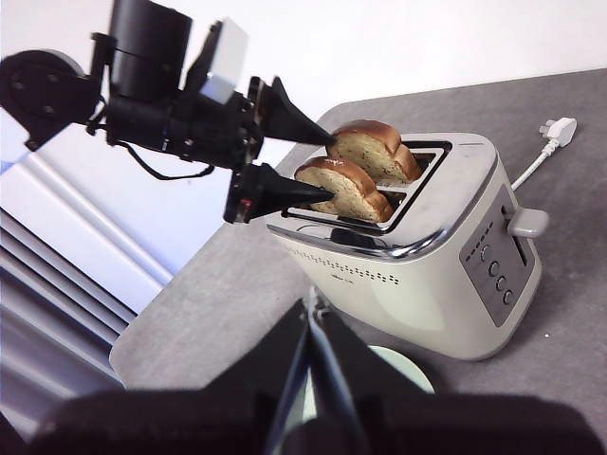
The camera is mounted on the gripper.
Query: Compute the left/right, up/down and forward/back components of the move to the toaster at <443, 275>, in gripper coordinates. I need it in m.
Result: right: 0.11 / down: 0.09 / forward: 0.21
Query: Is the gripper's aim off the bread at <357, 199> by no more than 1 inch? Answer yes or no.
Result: no
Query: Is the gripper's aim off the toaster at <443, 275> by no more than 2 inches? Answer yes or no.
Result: no
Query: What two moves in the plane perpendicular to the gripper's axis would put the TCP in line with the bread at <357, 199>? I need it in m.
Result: right: 0.04 / down: 0.05
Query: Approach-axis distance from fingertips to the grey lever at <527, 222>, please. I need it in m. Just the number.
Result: 0.24
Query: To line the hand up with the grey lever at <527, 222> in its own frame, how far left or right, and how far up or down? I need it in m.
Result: right: 0.18 / down: 0.06
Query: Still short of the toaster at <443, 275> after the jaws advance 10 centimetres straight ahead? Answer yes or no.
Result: yes
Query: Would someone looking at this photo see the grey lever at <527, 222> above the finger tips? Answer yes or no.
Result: yes
